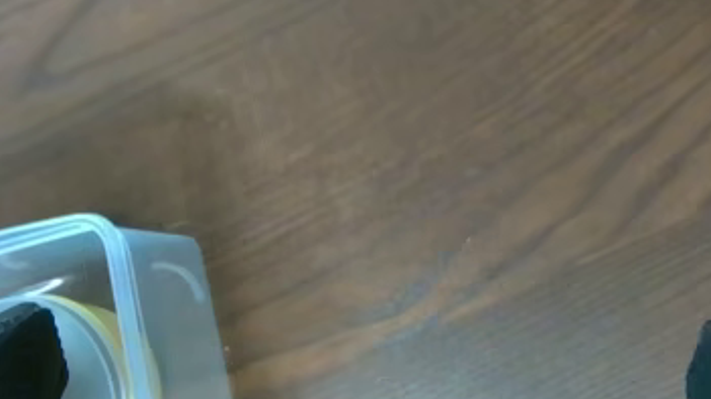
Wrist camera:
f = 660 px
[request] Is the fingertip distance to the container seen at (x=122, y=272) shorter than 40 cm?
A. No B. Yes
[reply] B
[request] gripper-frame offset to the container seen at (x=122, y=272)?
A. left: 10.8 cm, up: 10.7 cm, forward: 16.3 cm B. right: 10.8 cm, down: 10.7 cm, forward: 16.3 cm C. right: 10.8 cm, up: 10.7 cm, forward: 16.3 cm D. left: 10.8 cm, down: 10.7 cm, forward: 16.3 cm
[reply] D
